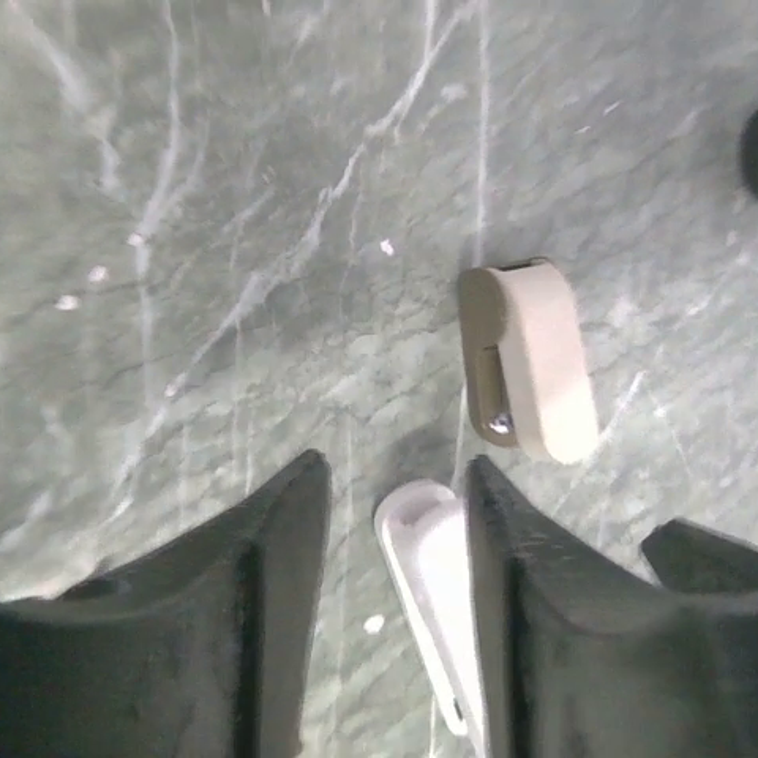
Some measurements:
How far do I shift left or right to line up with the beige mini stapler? Right by 3.7 cm.
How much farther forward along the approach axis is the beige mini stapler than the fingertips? 5.7 cm.
